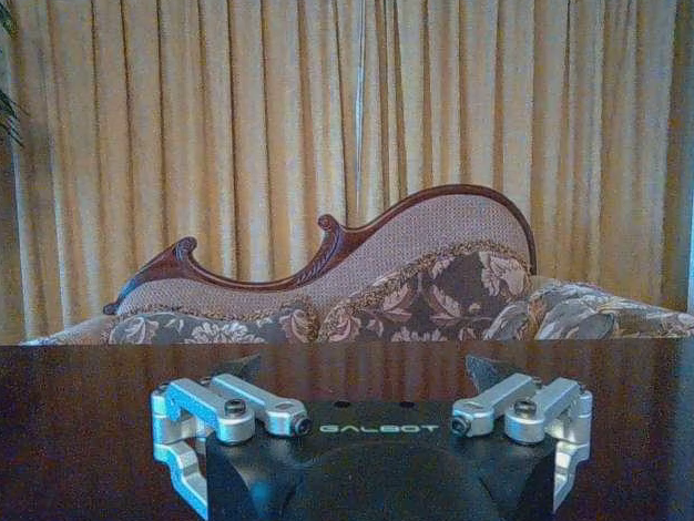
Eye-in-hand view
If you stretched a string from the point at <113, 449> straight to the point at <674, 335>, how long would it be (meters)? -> Somewhere around 0.99 m.
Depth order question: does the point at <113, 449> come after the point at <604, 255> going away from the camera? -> No.
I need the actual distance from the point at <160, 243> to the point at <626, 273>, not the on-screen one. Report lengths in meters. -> 2.44 m or so.
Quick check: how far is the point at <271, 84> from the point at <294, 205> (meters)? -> approx 0.61 m
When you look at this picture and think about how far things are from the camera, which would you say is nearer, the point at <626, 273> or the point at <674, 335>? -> The closer one is the point at <674, 335>.
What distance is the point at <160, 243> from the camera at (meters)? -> It's roughly 2.24 m from the lens.
